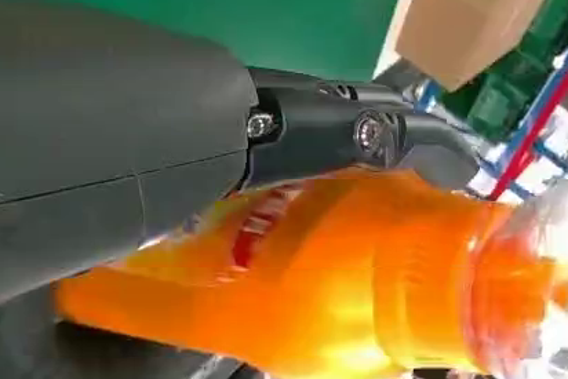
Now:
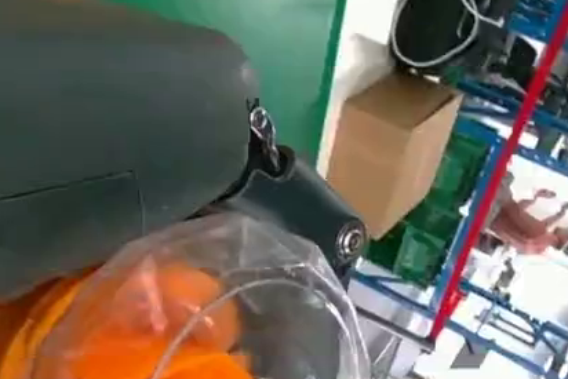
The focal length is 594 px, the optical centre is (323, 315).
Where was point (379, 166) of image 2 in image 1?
[470, 6]
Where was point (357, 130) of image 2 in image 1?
out of view
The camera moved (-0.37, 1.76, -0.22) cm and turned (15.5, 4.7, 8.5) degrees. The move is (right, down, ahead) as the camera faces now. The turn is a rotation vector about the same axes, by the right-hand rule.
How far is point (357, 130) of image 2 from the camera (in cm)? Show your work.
In image 1: out of view, so can't triangulate
Estimated depth ≈ 93.1 cm
